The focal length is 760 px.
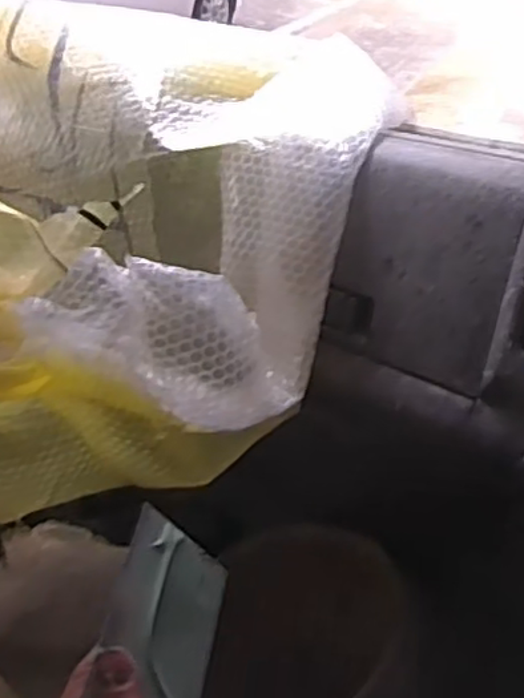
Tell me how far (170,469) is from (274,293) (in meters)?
0.200

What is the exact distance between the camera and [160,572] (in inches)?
18.55

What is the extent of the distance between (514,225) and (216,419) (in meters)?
0.278

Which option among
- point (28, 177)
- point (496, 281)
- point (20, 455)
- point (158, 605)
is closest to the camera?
point (158, 605)

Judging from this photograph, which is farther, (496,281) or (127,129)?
(127,129)

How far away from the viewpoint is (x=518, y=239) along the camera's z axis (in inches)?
21.08

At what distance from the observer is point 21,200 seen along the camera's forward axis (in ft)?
2.624

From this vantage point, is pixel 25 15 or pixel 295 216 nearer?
pixel 295 216

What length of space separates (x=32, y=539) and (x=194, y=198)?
12.89 inches

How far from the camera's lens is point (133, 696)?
0.409 meters

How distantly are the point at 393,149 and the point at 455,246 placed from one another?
0.374 ft

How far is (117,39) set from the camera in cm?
82.2

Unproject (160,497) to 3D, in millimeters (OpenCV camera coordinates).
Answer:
(-164, 241, 1295)

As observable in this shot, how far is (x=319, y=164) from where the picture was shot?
633mm

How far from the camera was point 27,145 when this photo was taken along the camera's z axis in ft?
2.580

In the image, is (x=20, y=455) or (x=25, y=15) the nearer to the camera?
(x=20, y=455)

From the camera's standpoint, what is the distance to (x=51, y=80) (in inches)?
30.96

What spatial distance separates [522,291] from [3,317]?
0.363 metres

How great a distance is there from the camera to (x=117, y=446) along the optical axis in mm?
709

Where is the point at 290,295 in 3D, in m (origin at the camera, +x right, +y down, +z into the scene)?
(0.025, -0.046, 0.624)

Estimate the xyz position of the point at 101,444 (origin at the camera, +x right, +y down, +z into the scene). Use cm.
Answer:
(-14.3, 8.4, 71.2)

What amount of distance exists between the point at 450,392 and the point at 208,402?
0.626ft

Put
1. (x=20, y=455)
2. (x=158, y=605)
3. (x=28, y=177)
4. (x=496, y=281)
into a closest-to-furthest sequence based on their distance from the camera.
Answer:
(x=158, y=605) < (x=496, y=281) < (x=20, y=455) < (x=28, y=177)
